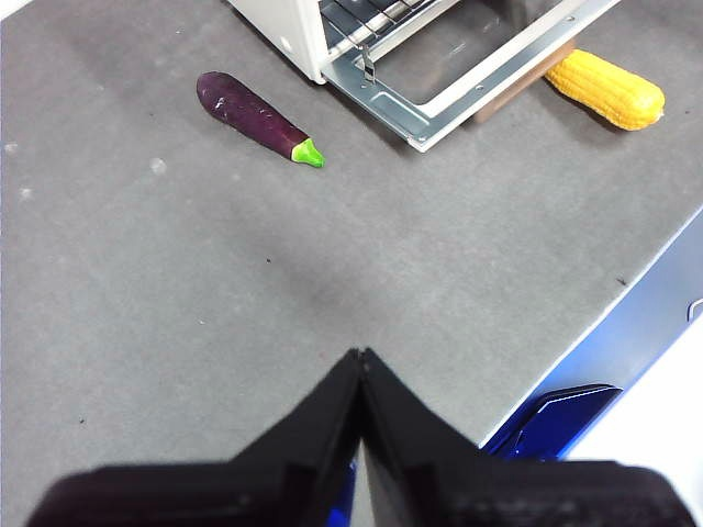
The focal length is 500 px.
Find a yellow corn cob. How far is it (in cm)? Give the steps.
Location: (618, 93)
Edge pixels: (561, 62), (658, 118)
Span in the image = √((658 − 561)² + (118 − 62)²) = 112 px
Actual span ≈ 10.8 cm
Distance = focal length × actual span / span in the image = 500 × 10.8 / 112 = 48.2 cm
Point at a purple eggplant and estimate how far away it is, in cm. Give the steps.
Location: (225, 98)
Edge pixels: (196, 81), (323, 157)
Span in the image = √((323 − 196)² + (157 − 81)²) = 148 px
Actual span ≈ 16.5 cm
Distance = focal length × actual span / span in the image = 500 × 16.5 / 148 = 55.7 cm
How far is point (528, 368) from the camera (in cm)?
43.0
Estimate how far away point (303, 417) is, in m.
0.092
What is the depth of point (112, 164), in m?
0.554
